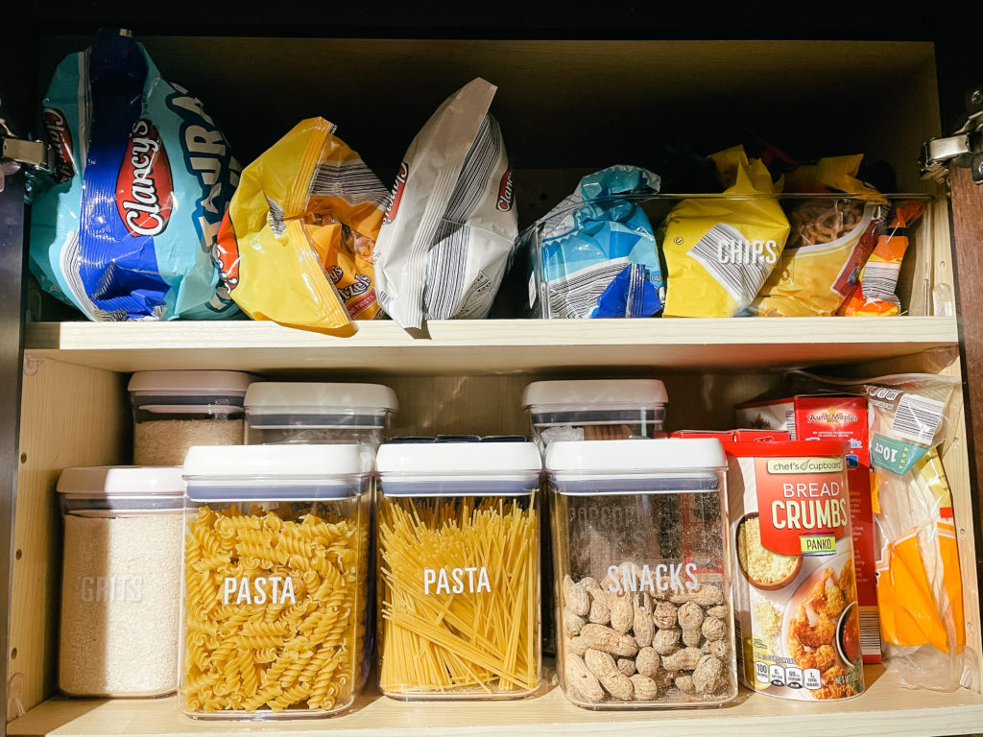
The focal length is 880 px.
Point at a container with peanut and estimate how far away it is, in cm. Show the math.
Pixel: (641, 574)
Edges: (627, 440), (655, 705)
Apparent span = √((655 − 627)² + (705 − 440)²) = 266 px
Actual span ≈ 17.9 cm
Depth = focal length × actual span ÷ apparent span = 880 × 17.9 ÷ 266 = 59.2 cm
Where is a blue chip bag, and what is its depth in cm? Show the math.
Pixel: (131, 192)
Edges: (107, 31), (149, 318)
Apparent span = √((149 − 107)² + (318 − 31)²) = 290 px
Actual span ≈ 19.8 cm
Depth = focal length × actual span ÷ apparent span = 880 × 19.8 ÷ 290 = 60.1 cm
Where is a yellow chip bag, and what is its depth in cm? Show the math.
Pixel: (304, 232)
Edges: (295, 326), (315, 118)
Apparent span = √((315 − 295)² + (326 − 118)²) = 209 px
Actual span ≈ 14.3 cm
Depth = focal length × actual span ÷ apparent span = 880 × 14.3 ÷ 209 = 60.2 cm
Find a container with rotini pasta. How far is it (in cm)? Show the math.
Pixel: (275, 580)
Edges: (262, 718), (288, 446)
Apparent span = √((288 − 262)² + (718 − 446)²) = 273 px
Actual span ≈ 17.9 cm
Depth = focal length × actual span ÷ apparent span = 880 × 17.9 ÷ 273 = 57.7 cm
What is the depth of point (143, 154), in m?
0.599
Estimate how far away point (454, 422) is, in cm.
80.3
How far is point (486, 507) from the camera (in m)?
0.599
